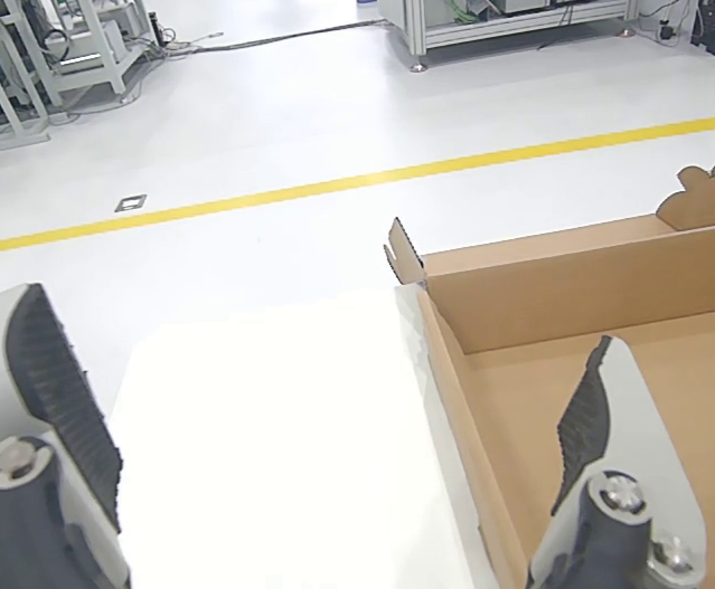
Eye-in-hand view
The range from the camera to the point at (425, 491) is 331 mm.
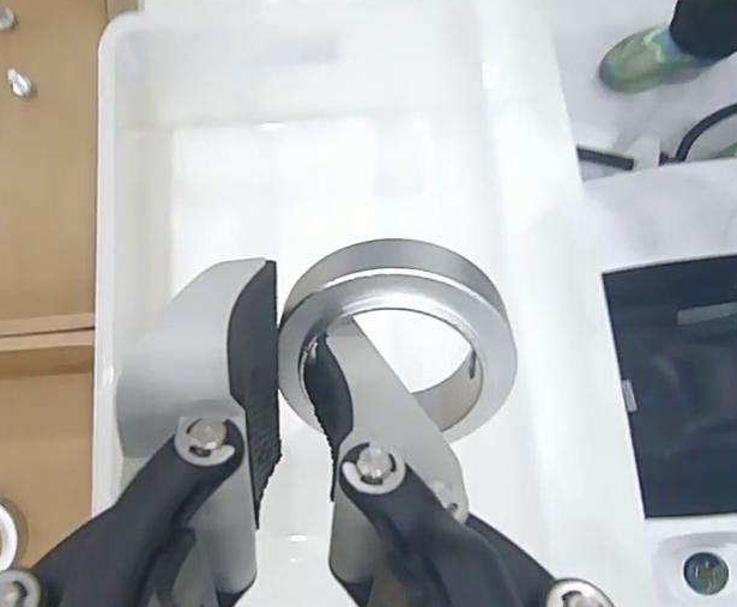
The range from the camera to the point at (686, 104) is 1244 mm.
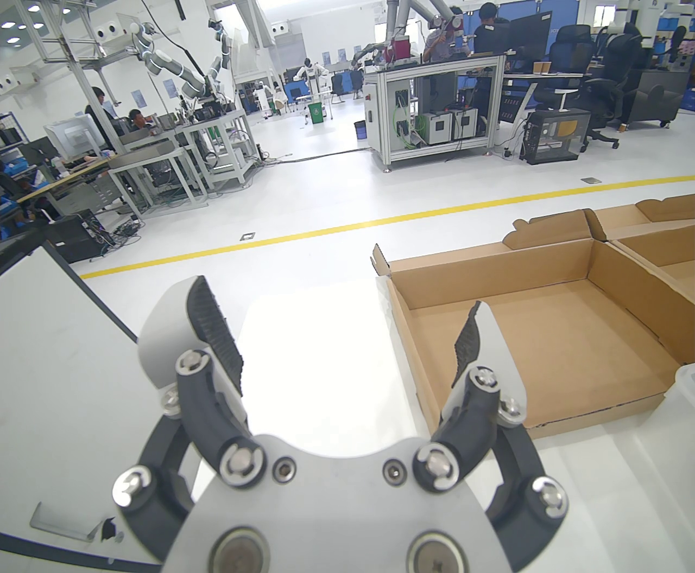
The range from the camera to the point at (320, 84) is 5823 mm.
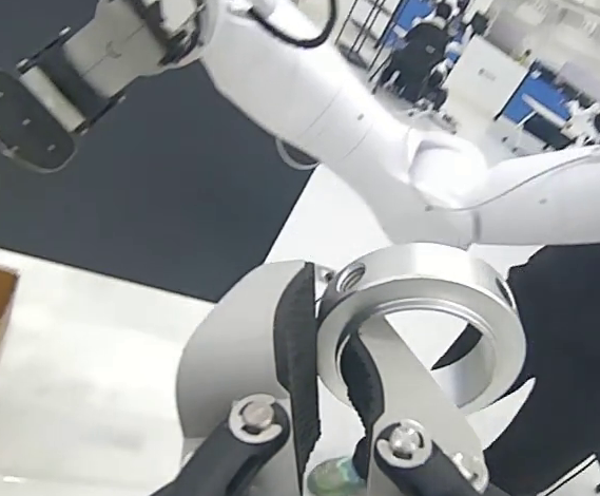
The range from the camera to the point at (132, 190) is 1206 mm.
